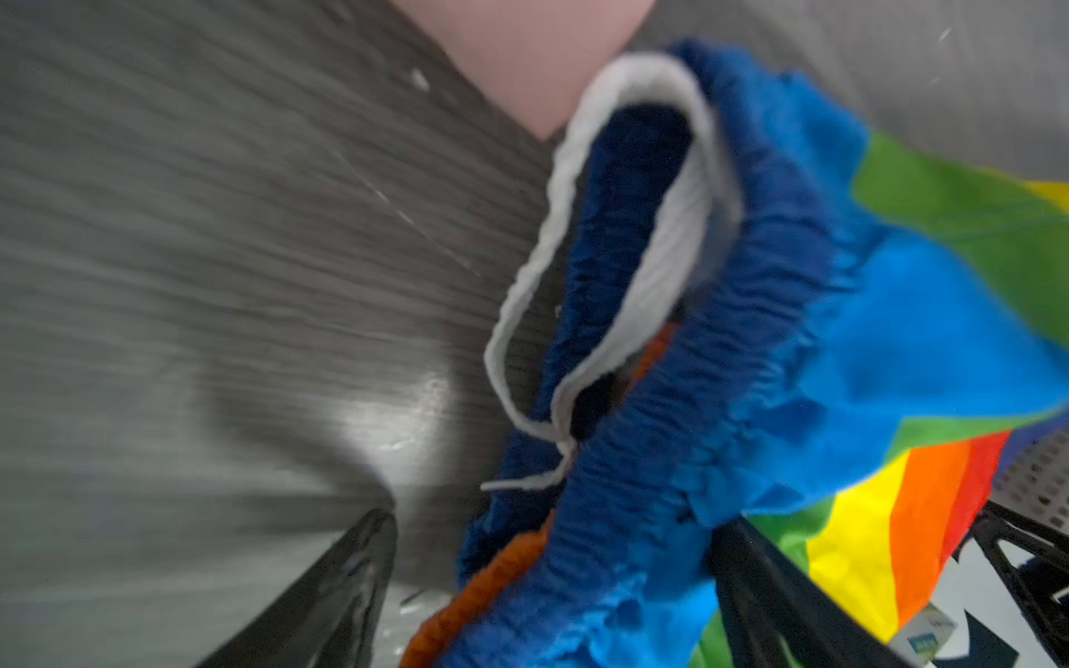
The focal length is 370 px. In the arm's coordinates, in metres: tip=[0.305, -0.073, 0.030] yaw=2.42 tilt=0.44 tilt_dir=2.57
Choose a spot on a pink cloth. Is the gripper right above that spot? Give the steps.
Pink cloth: at (529, 49)
Going straight down, the gripper lands at: (523, 495)
Error right in the picture ≈ 0.006 m
Error up in the picture ≈ 0.100 m
Picture right, in the arm's axes = (cos(yaw), sin(yaw)) = (cos(2.42), sin(2.42)) = (-0.751, 0.661)
Picture up, in the arm's axes = (-sin(yaw), cos(yaw)) = (-0.661, -0.751)
Move = error right * picture right + error up * picture up = 0.006 * (-0.751, 0.661) + 0.100 * (-0.661, -0.751) = (-0.071, -0.071) m
Goal = tip + move = (0.305, -0.073) + (-0.071, -0.071) = (0.234, -0.144) m
Distance to move = sqrt((-0.071)^2 + (-0.071)^2) = 0.100 m
Lined up (within 0.02 m)? 0.100 >= 0.02, so no
